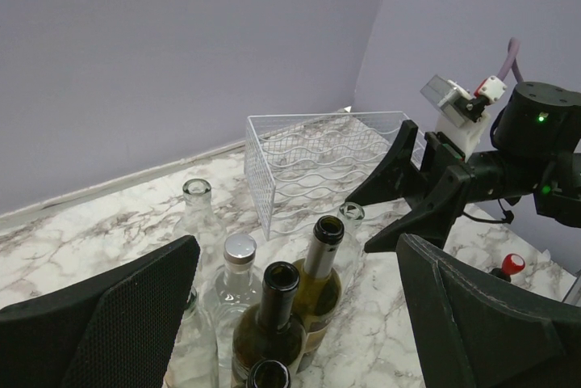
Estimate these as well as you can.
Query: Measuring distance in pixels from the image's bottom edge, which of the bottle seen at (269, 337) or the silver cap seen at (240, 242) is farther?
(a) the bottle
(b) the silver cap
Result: (b)
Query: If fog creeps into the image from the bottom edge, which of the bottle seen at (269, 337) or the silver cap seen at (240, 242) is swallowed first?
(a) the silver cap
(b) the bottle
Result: (b)
